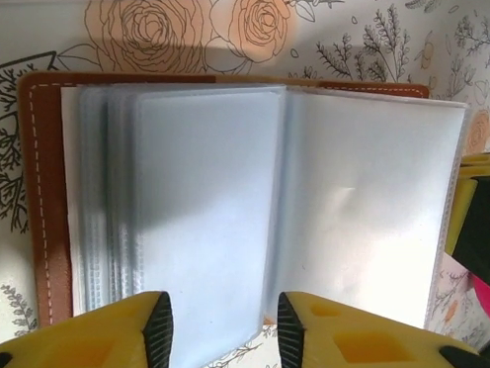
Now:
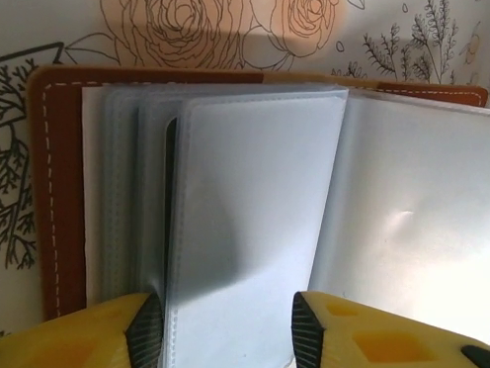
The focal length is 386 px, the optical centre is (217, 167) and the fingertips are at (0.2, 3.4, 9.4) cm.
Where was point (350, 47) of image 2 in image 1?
[304, 54]
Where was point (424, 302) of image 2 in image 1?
[370, 268]
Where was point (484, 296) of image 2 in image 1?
[419, 260]
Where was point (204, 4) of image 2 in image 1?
[170, 20]
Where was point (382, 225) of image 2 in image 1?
[331, 201]
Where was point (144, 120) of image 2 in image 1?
[112, 112]
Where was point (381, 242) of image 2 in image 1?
[329, 217]
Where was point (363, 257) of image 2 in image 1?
[315, 231]
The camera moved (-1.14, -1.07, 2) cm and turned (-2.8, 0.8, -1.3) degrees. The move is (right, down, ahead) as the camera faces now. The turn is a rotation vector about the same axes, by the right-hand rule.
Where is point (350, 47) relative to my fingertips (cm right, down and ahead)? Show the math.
In image 1: (304, 54)
Lens distortion: small
Corrected for the turn = (304, 54) rotated by (2.8, -0.8, 1.3) degrees = (302, 36)
Parallax in x = 302 - 350 = -48 px
Pixels from centre = 302 - 217 = 85 px
Depth = (focal length · move right - pixels from centre · move ahead) / parallax = (386 · (-1.14) - 85 · 2) / (-48) = (-440.04 - 170) / (-48) = -610.04 / (-48) = 12.7 cm
Right of the camera = (x - centre x) · depth / focal length = (350 - 217) · 12.7 / 386 = 4.4 cm
Down from the camera = (y - centre y) · depth / focal length = (47 - 167) · 12.7 / 386 = -3.9 cm
From the fingertips = (right, down, depth) - fingertips = (4.4, -3.9, 12.7) - (0.2, 3.4, 9.4) = (4.2, -7.3, 3.3) cm
Between the fingers? no
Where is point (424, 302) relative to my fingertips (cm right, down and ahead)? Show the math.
In image 1: (370, 268)
Lens distortion: small
Corrected for the turn = (370, 268) rotated by (2.8, -0.8, 1.3) degrees = (360, 251)
Parallax in x = 360 - 424 = -64 px
Pixels from centre = 360 - 217 = 143 px
Depth = (focal length · move right - pixels from centre · move ahead) / parallax = (386 · (-1.14) - 143 · 2) / (-64) = (-440.04 - 286) / (-64) = -726.04 / (-64) = 11.3 cm
Right of the camera = (x - centre x) · depth / focal length = (424 - 217) · 11.3 / 386 = 6.1 cm
Down from the camera = (y - centre y) · depth / focal length = (302 - 167) · 11.3 / 386 = 4.0 cm
From the fingertips = (right, down, depth) - fingertips = (6.1, 4.0, 11.3) - (0.2, 3.4, 9.4) = (5.9, 0.6, 1.9) cm
Between the fingers? no
